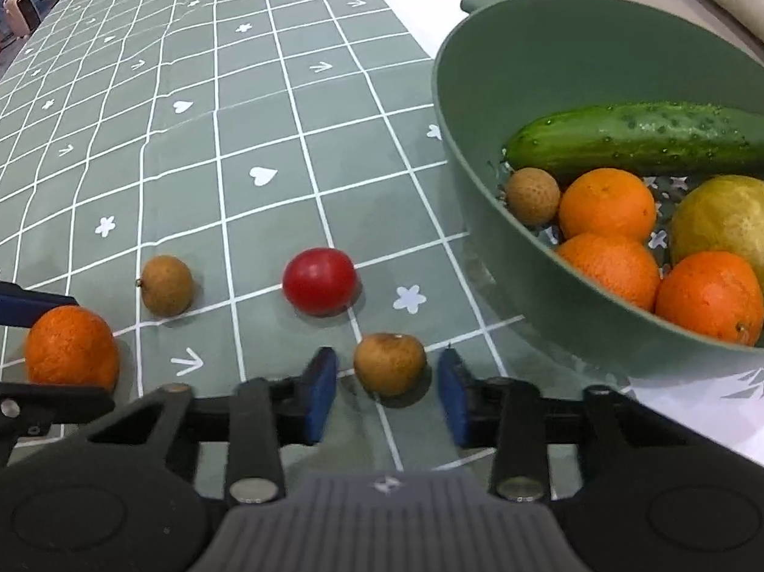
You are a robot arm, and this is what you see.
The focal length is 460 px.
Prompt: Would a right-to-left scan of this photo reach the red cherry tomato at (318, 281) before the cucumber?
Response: No.

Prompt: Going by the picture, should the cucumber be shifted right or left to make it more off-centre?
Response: Right.

